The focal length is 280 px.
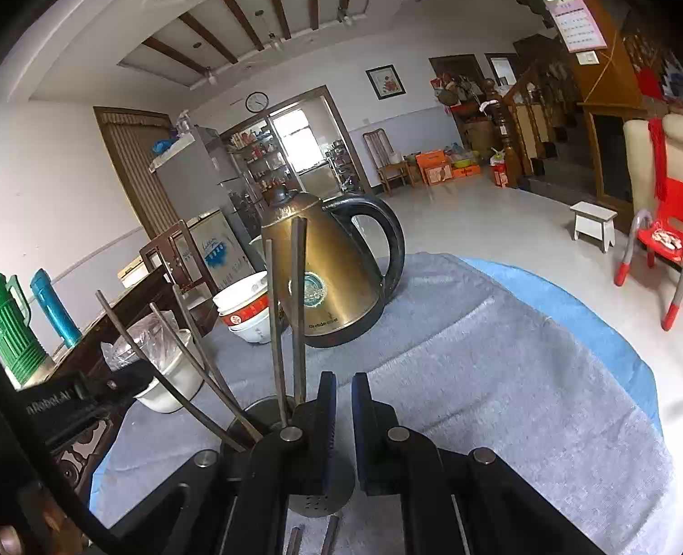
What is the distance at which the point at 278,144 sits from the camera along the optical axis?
413.2cm

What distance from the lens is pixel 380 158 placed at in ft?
13.591

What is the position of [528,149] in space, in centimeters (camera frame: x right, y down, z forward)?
(193.4, -140.1, 221.1)

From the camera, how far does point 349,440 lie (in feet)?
0.812

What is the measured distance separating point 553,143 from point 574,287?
2.132 meters

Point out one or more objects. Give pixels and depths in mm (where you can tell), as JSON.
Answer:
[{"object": "perforated holder", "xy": [319, 502], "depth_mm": 171}, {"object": "brass electric kettle", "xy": [335, 275], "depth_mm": 375}, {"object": "red chair", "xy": [666, 239]}, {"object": "grey cloth", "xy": [494, 385], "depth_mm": 239}]

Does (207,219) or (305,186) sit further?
(305,186)

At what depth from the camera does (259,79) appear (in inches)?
137.96

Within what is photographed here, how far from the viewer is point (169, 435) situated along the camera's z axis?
1.142 feet

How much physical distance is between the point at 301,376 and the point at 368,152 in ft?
14.967

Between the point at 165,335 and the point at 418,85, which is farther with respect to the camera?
the point at 418,85

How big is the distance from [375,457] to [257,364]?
41.4 cm

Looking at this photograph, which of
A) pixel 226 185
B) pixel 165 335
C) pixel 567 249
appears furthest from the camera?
pixel 226 185

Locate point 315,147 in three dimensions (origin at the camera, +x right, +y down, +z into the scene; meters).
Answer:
(-0.434, -2.216, 4.373)

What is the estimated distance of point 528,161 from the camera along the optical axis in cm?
225.7

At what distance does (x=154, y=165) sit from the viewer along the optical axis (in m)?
2.332

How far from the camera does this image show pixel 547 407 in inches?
7.34

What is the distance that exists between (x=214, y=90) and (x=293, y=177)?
80.70 inches
